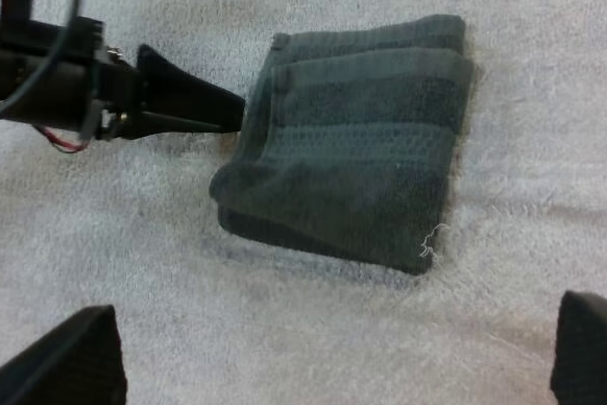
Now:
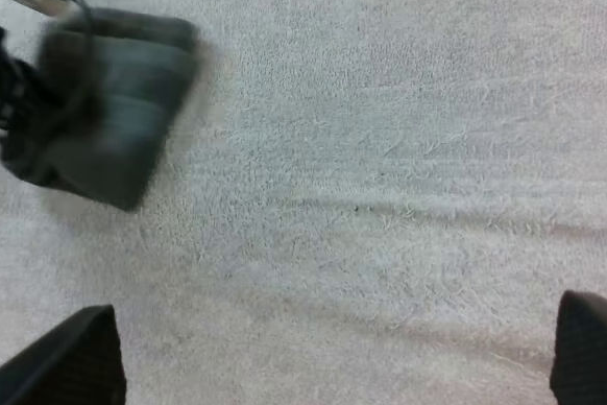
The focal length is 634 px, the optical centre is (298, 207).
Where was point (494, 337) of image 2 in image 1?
[489, 318]
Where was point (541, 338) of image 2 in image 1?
[537, 319]
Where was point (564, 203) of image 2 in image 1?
[562, 184]
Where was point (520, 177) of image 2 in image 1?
[519, 158]
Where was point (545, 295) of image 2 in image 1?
[541, 276]
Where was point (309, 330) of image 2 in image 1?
[304, 310]
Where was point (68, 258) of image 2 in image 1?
[63, 236]
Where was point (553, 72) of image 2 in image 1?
[554, 52]
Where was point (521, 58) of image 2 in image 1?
[522, 38]
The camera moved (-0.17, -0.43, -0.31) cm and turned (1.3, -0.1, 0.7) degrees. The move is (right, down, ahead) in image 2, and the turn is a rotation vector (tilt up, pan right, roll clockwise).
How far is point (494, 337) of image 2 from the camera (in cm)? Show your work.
In image 1: (489, 318)
Lens distortion: small
Corrected for the turn = (489, 318) rotated by (-1.3, 0.1, -0.7) degrees = (492, 331)
Disparity in y = 331 - 337 = -6 px, too small to triangulate
Estimated depth ≈ 35.6 cm
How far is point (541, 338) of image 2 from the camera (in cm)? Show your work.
In image 1: (537, 319)
Lens distortion: small
Corrected for the turn = (537, 319) rotated by (-1.3, 0.1, -0.7) degrees = (541, 331)
Disparity in y = 331 - 338 = -7 px, too small to triangulate
Estimated depth ≈ 34.5 cm
